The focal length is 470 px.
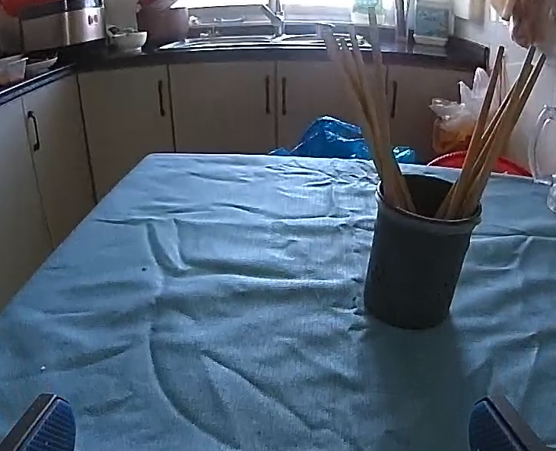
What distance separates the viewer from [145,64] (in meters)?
1.51

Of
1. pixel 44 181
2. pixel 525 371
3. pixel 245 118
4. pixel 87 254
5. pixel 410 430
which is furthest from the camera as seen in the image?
pixel 245 118

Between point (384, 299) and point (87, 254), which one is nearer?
point (384, 299)

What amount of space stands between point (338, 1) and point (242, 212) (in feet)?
5.70

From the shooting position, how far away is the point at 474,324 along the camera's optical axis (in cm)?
35.8

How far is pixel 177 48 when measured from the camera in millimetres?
1526

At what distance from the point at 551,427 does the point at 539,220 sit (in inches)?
13.68

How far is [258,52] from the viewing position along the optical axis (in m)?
1.47

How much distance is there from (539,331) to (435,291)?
11.1 centimetres

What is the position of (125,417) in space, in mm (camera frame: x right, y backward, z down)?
(-98, -270, 122)

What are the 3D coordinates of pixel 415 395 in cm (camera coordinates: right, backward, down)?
(9.4, -29.2, 11.4)

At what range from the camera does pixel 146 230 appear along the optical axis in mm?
492

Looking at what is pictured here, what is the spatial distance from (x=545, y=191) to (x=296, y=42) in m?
1.14

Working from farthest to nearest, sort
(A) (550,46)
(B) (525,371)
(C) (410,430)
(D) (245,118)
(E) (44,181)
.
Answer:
(D) (245,118), (E) (44,181), (A) (550,46), (B) (525,371), (C) (410,430)

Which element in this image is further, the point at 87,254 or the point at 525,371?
the point at 87,254

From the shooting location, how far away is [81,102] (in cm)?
158.5

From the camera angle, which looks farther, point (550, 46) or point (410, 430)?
point (550, 46)

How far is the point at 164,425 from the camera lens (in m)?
0.27

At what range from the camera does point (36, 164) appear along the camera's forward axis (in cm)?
132.3

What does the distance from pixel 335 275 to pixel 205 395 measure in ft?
0.58

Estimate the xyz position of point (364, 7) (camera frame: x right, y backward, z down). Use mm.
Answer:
(378, -1875, -965)

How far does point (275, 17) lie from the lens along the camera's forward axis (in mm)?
1727

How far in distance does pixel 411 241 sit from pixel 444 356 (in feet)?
0.30
